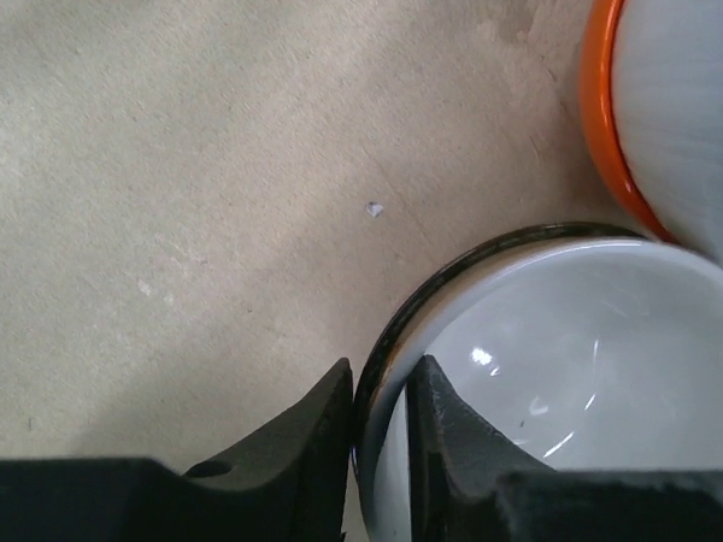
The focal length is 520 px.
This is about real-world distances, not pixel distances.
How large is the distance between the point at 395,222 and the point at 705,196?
3.98 inches

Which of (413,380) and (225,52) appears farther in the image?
(225,52)

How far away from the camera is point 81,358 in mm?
187

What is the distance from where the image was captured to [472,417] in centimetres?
9.8

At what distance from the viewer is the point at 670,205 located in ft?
0.39

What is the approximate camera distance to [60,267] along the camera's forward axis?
17.8 centimetres

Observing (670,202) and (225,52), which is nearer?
(670,202)

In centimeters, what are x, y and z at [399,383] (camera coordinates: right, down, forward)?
(0.9, 2.7, 12.4)

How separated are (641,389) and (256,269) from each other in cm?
13.5

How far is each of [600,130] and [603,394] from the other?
89 mm

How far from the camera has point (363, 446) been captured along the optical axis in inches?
4.94

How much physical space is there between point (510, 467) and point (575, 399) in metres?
0.11

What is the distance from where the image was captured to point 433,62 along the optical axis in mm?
172

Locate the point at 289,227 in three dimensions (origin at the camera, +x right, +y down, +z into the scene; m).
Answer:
(-0.024, -0.015, 0.182)

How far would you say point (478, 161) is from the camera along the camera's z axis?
182 mm

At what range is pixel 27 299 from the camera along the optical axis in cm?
18.0

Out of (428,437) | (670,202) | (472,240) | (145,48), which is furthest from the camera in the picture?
(472,240)

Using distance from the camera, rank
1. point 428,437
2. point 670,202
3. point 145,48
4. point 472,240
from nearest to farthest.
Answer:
point 428,437, point 670,202, point 145,48, point 472,240

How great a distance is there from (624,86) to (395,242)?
0.301 ft

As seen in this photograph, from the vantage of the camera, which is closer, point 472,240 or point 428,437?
point 428,437

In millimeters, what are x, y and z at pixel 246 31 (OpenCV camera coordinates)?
(-35, -74, 166)

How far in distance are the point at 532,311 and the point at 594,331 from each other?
2.2 centimetres

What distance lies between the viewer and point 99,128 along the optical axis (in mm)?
169
